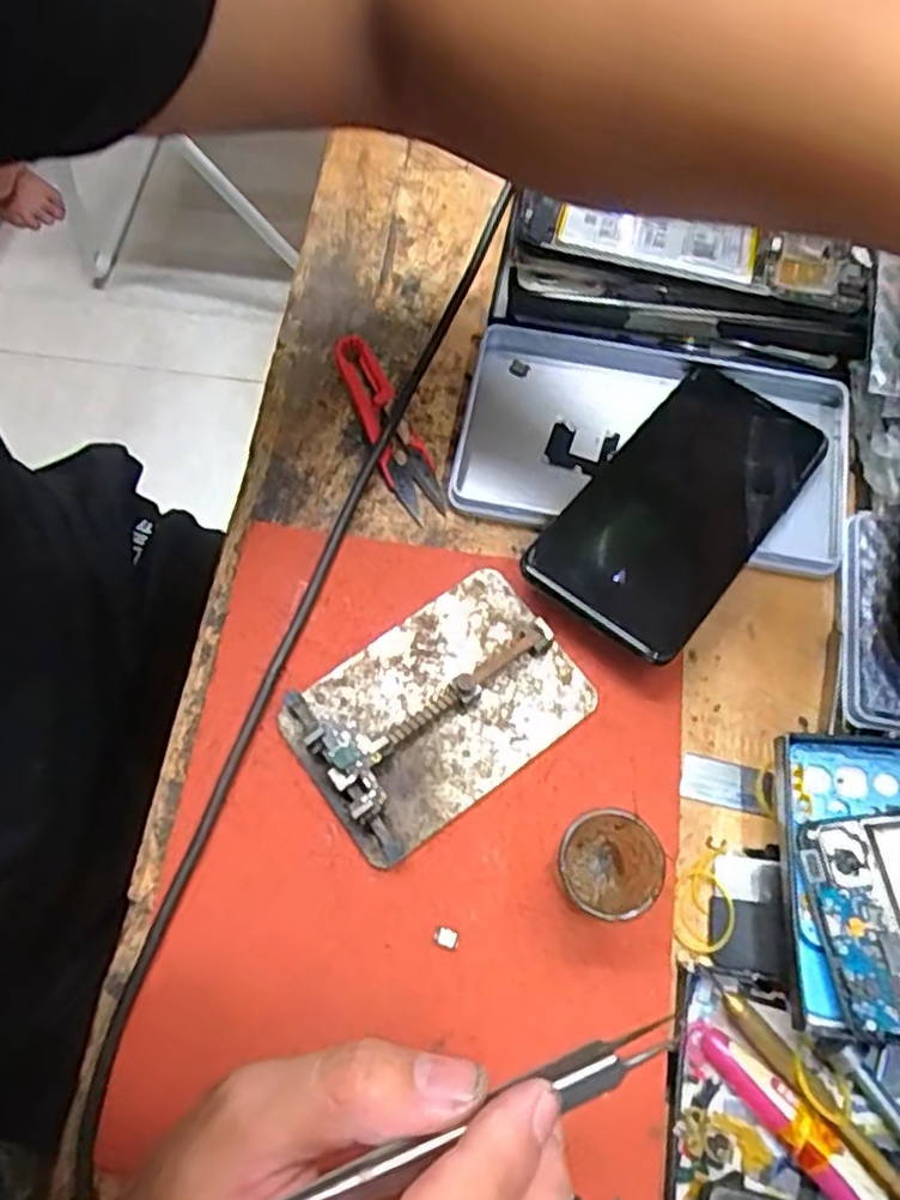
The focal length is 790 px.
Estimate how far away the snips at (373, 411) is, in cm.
38.4
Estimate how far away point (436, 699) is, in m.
0.32
